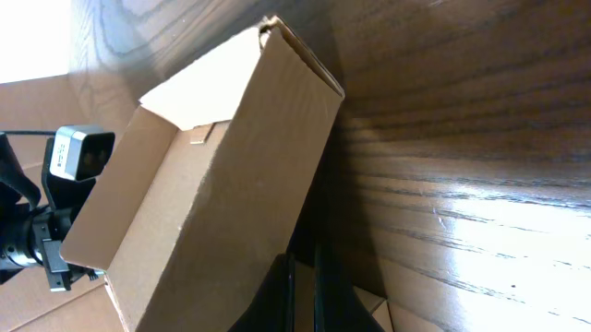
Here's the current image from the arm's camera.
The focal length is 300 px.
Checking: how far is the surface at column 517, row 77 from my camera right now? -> Estimated at 7.4 cm.
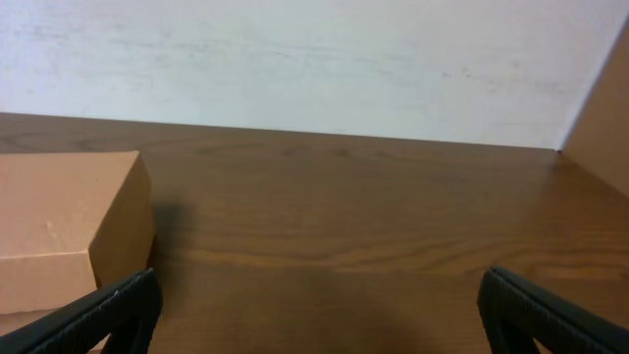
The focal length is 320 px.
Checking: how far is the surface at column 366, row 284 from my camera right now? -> Estimated at 31.0 cm.
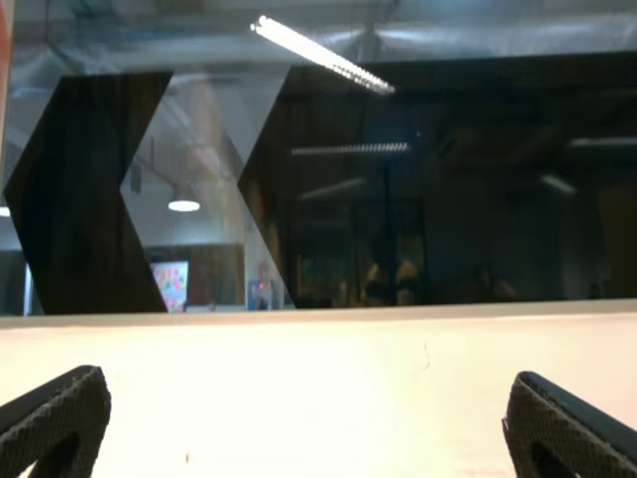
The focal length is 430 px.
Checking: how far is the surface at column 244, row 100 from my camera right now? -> Estimated at 74.5 cm.
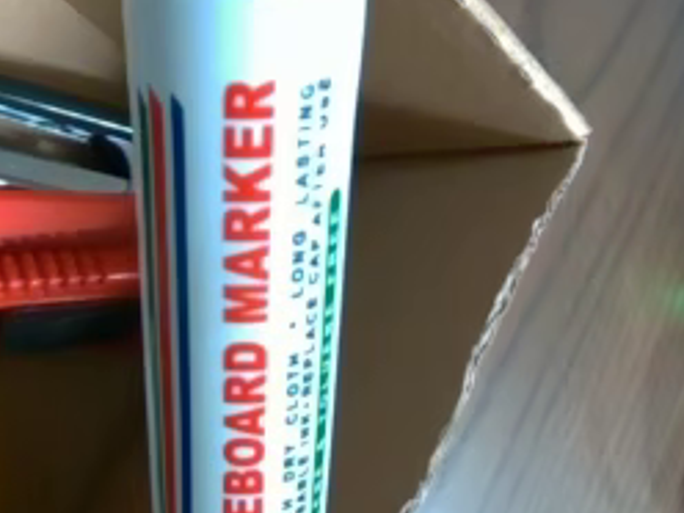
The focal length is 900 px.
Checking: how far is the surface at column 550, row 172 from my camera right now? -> Estimated at 16.7 cm.
